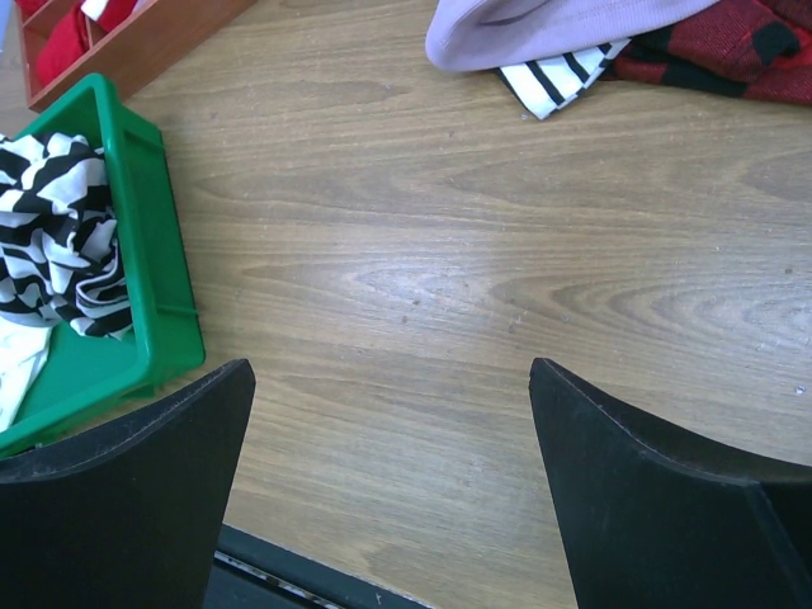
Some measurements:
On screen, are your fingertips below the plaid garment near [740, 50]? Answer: Yes.
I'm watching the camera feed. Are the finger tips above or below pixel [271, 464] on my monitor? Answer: In the image, the finger tips are above pixel [271, 464].
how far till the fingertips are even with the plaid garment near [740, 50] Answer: Around 0.150 meters to go.
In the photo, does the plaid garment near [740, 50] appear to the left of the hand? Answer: no
